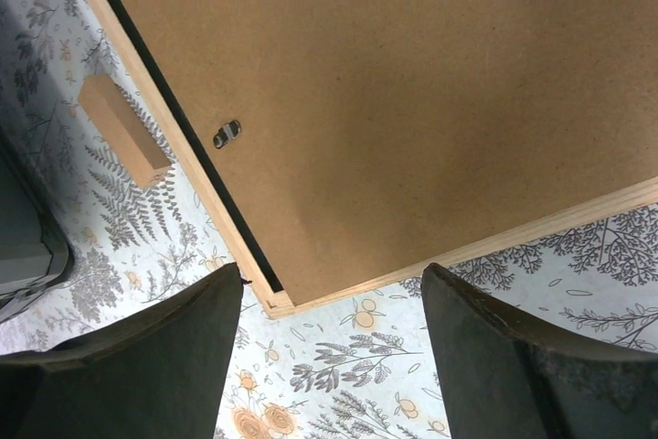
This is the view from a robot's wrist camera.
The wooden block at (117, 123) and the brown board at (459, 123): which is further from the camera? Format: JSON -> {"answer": "wooden block"}
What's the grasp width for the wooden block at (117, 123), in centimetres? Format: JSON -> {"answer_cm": 2.7}
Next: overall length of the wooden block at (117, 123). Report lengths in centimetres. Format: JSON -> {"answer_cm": 7.8}
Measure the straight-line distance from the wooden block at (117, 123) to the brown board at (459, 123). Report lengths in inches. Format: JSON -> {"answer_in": 8.5}
